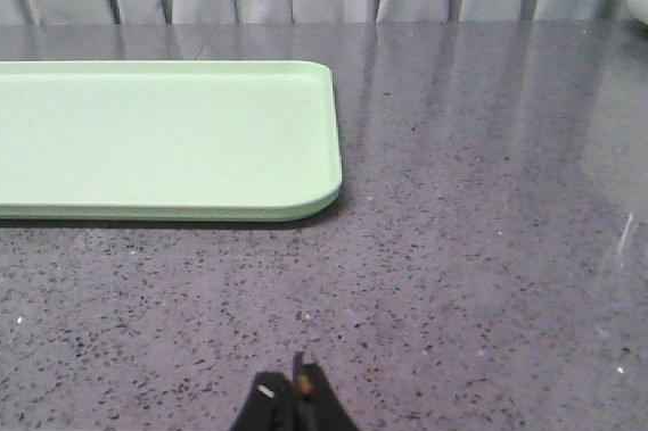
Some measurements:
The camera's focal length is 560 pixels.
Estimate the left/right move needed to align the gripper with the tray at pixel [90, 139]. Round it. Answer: I'd say 13 cm left.
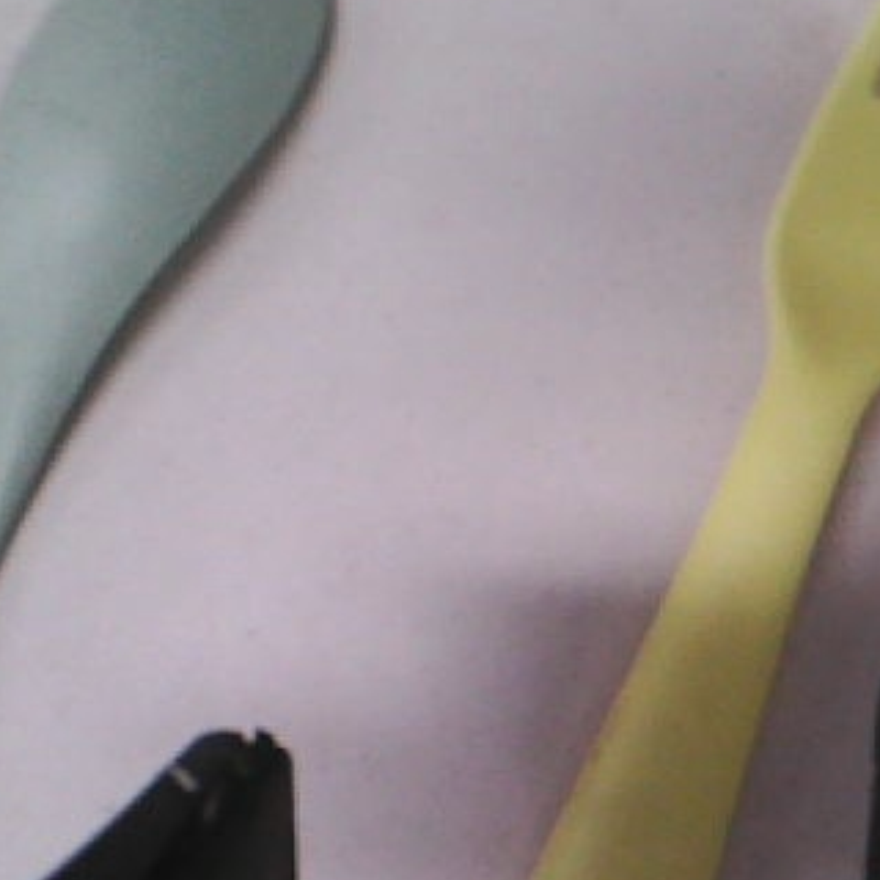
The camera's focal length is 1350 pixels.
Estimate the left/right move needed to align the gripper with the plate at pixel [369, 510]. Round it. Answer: I'd say 3 cm left.
